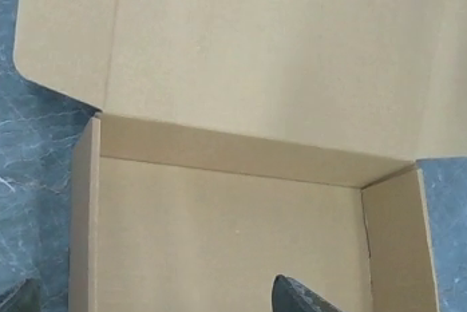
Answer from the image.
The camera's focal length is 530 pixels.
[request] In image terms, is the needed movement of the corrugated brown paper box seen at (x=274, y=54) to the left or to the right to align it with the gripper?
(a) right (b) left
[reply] (b)
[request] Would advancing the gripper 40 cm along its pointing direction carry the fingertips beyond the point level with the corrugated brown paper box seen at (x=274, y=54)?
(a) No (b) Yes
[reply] (b)
